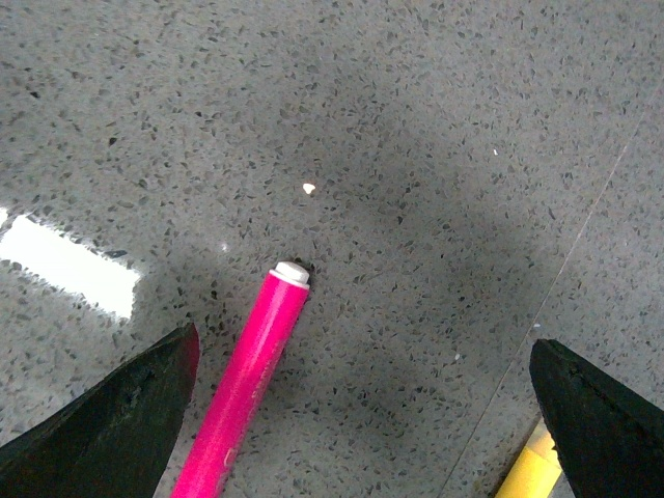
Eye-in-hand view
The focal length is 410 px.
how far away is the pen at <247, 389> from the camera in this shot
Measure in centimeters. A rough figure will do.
13 centimeters

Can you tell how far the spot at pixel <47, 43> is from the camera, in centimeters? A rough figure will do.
12 centimeters

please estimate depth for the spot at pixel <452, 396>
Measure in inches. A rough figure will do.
6 inches

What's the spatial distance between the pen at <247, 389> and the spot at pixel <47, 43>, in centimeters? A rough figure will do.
12 centimeters

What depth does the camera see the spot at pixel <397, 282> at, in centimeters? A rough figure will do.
15 centimeters

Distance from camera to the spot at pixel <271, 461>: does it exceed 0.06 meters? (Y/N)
Y

